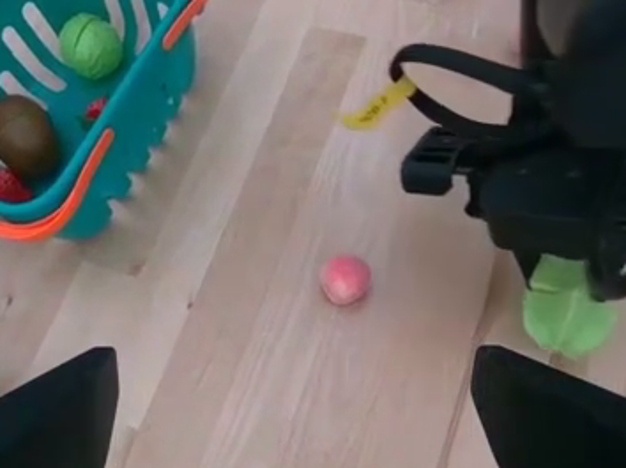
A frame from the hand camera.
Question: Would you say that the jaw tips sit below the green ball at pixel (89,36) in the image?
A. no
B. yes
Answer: B

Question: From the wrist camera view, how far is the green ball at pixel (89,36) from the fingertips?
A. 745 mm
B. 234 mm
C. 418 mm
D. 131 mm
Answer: C

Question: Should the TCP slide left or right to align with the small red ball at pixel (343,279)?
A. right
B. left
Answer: A

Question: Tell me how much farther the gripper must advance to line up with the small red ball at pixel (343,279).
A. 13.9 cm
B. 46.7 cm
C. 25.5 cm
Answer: C

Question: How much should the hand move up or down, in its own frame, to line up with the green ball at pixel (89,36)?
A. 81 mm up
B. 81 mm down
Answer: A

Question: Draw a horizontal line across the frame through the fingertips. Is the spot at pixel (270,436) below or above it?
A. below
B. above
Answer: A

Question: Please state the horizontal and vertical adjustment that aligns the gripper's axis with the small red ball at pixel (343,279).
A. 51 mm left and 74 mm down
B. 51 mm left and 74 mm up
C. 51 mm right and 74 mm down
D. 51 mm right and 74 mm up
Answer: C

